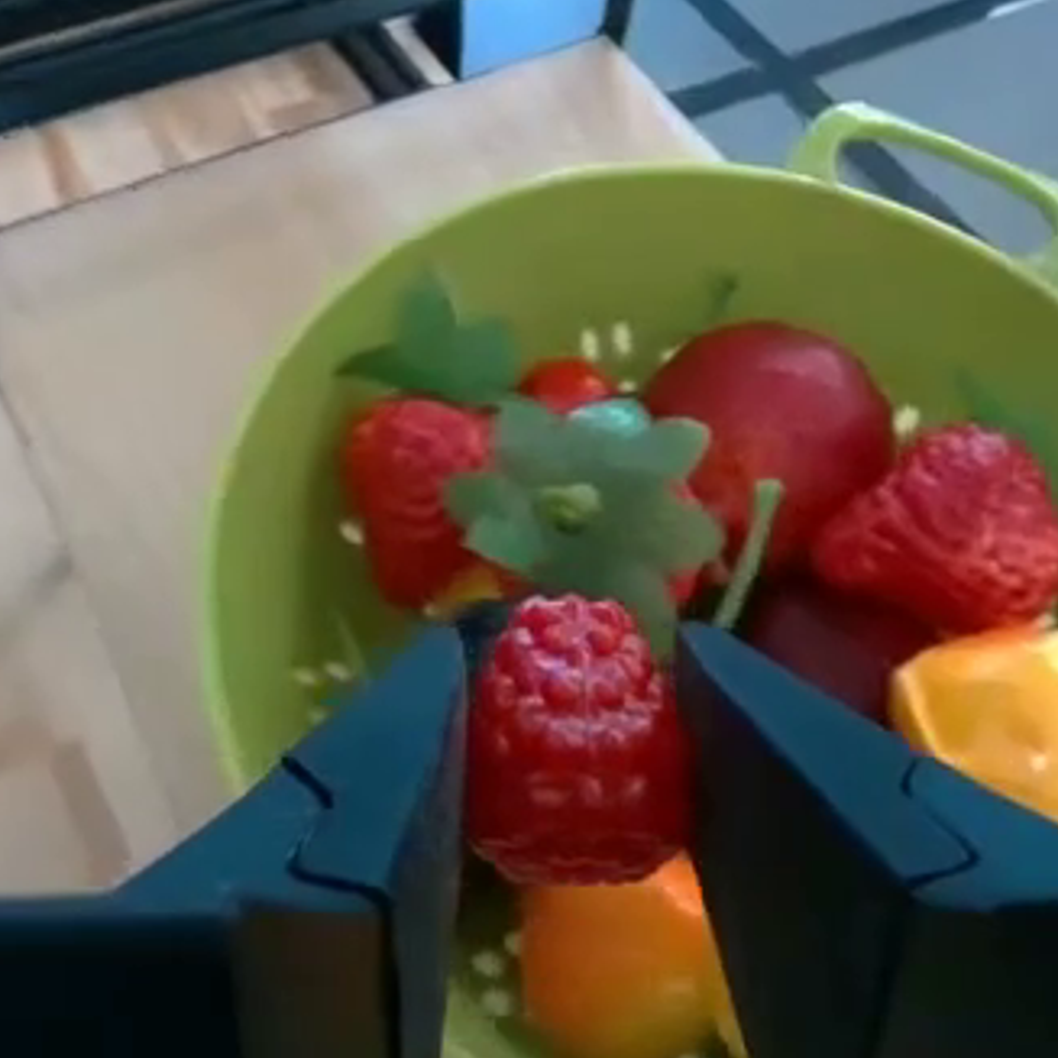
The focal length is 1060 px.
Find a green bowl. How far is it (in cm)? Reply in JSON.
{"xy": [593, 253], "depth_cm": 18.8}
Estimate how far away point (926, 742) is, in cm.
13.2
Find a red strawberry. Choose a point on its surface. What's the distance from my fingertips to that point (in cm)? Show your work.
Where the fingertips would meet: pixel (591, 688), depth ≈ 10.9 cm
Red strawberry: pixel (577, 749), depth ≈ 9.5 cm
Forward = object depth - fingertip depth = 9.5 - 10.9 = -1.4 cm
Right of the fingertips ≈ -0.3 cm
Down from the fingertips ≈ 0.3 cm
Straight-line distance = sqrt(forward^2 + right^2 + down^2) = sqrt((-1.4)^2 + (-0.3)^2 + 0.3^2) = 1.5 cm
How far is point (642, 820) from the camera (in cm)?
9.5
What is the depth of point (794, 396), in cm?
17.2
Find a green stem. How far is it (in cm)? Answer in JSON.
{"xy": [765, 483], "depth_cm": 16.2}
